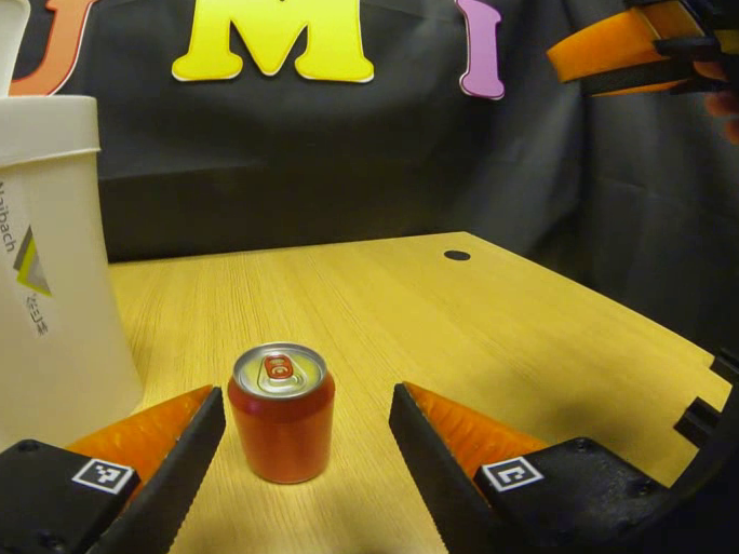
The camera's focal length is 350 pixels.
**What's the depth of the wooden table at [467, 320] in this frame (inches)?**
About 17 in.

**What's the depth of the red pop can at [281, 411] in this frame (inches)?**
About 6 in.

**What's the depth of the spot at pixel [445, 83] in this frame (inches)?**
About 23 in.

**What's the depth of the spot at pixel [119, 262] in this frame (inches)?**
About 20 in.

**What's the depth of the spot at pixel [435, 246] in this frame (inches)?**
About 27 in.

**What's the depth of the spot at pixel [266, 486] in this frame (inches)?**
About 7 in.

